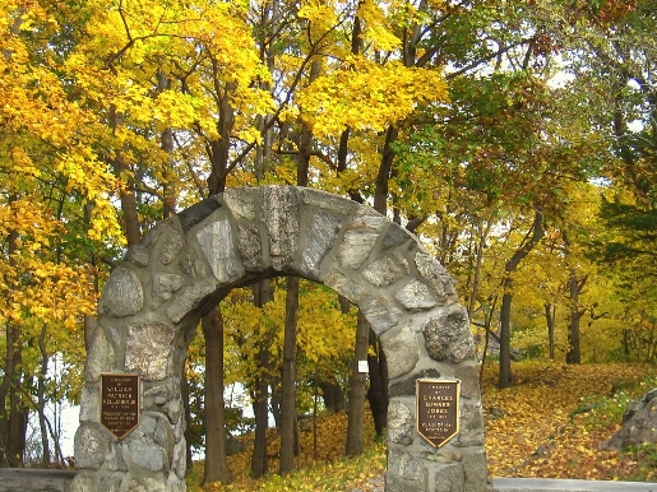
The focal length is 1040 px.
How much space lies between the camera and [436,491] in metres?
6.66

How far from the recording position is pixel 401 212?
16.7m

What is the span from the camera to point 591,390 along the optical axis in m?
18.7

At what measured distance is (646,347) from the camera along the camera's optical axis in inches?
1023

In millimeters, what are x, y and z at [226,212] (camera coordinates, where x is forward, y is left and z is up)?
(7177, 688, 229)

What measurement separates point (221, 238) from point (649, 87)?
20.0ft

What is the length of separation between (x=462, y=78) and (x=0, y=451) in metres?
11.3

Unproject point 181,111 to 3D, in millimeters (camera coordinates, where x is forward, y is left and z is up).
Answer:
(10964, 1504, 1391)

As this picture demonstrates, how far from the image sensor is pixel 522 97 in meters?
13.4

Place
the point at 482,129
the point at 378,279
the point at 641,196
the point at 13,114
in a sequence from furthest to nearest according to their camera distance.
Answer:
the point at 641,196, the point at 482,129, the point at 13,114, the point at 378,279

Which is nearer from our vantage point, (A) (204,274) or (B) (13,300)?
(A) (204,274)

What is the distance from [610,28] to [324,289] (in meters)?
6.81

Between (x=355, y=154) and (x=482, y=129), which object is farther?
(x=355, y=154)

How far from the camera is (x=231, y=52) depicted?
34.7 feet

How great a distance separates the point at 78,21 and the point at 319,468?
7140 millimetres

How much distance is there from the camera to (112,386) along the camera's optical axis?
7.32 meters

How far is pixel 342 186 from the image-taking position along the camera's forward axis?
14697mm

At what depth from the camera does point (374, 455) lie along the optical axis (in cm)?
1528

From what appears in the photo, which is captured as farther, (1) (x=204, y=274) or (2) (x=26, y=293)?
(2) (x=26, y=293)

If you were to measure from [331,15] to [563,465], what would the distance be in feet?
18.9

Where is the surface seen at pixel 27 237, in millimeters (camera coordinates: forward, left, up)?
(14566, 4057, 109)

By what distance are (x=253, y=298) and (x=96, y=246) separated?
9.31 ft

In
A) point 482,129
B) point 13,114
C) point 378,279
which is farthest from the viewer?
point 482,129
